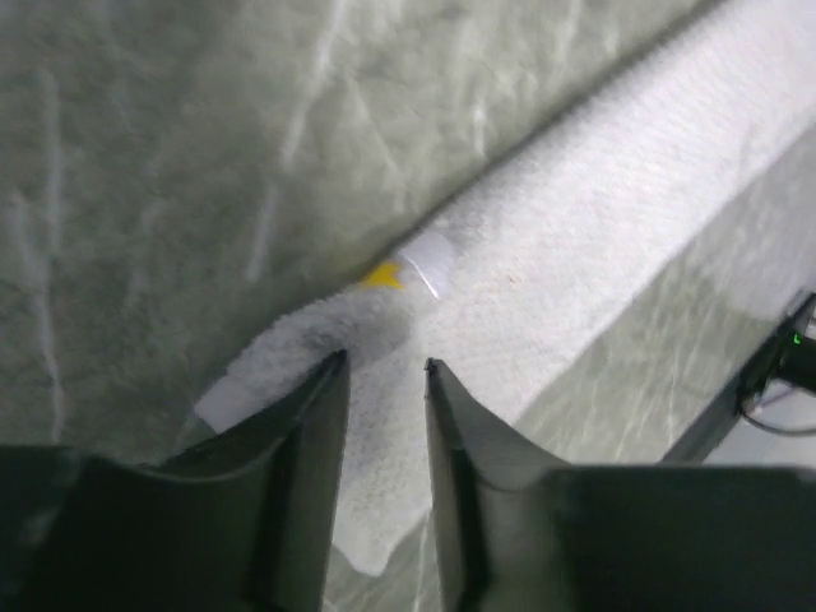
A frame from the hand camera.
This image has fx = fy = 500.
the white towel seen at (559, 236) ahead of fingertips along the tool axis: 7 centimeters
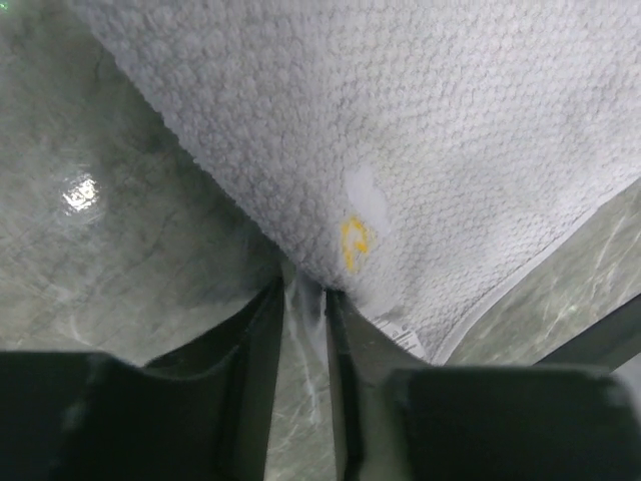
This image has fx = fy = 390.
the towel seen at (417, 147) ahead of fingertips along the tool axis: 3 centimeters
